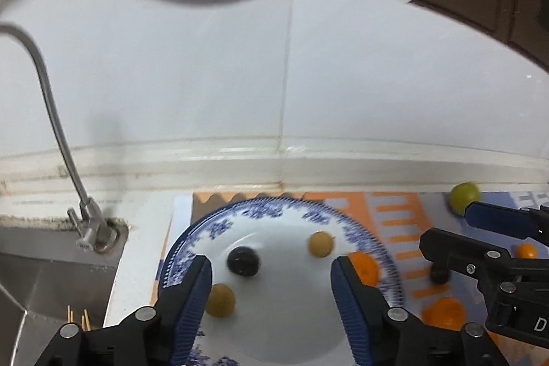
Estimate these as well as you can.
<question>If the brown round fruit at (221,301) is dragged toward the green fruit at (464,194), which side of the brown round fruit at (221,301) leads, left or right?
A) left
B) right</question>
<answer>B</answer>
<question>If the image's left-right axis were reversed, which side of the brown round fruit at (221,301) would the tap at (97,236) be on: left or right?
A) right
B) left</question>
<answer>A</answer>
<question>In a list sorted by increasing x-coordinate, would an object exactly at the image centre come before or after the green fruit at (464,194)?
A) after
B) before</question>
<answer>B</answer>
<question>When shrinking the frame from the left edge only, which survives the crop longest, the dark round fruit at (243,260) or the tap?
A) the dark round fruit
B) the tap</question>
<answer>A</answer>
